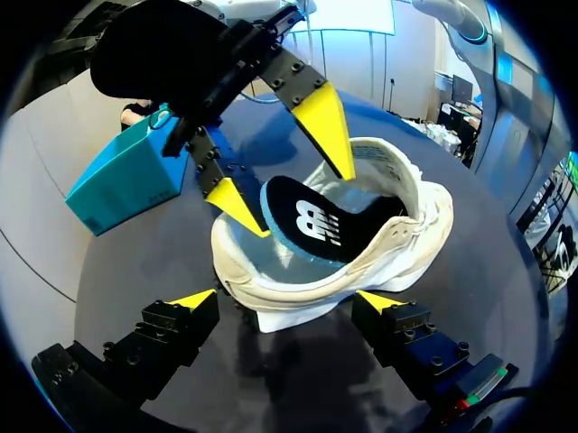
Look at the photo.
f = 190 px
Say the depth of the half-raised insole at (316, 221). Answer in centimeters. It's 11.3cm away.
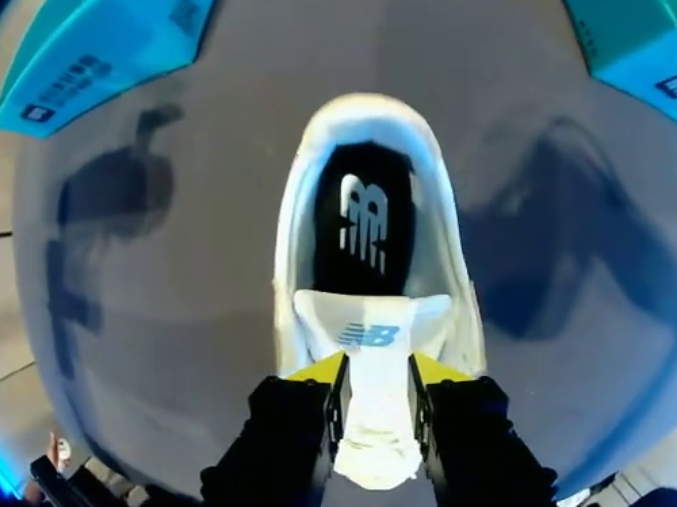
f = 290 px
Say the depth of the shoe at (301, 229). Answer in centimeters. It's 14.2cm away.
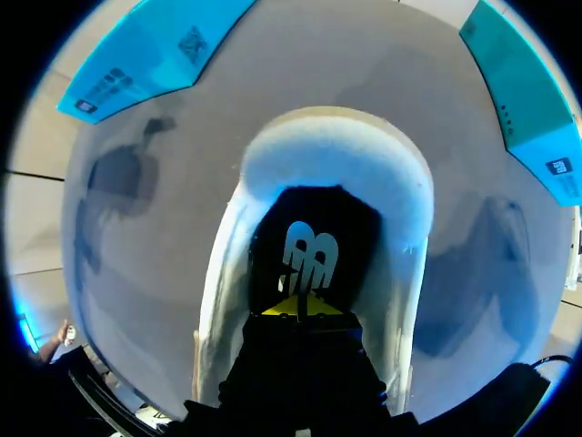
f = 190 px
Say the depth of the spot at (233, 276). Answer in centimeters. It's 7.7cm away.
